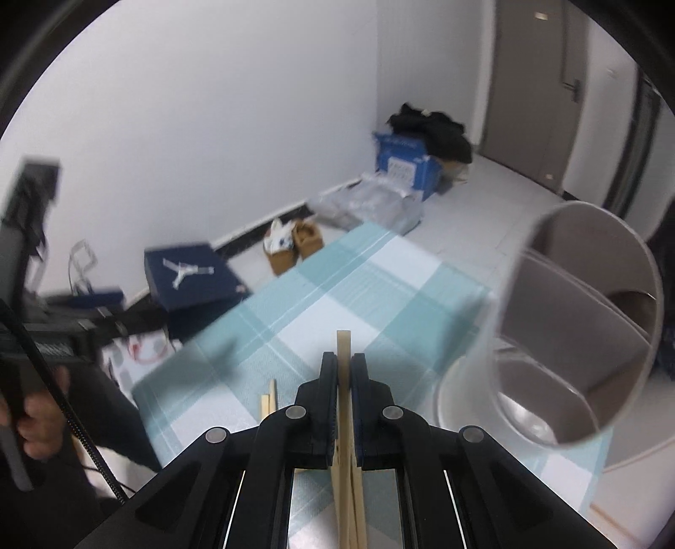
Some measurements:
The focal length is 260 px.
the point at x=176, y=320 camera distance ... 52.4 centimeters.
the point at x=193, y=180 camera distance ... 68.5 centimeters.
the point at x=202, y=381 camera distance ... 21.3 centimeters.
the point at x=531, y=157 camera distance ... 162.0 centimeters.
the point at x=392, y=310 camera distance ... 27.0 centimeters.
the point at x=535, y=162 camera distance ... 161.4 centimeters.
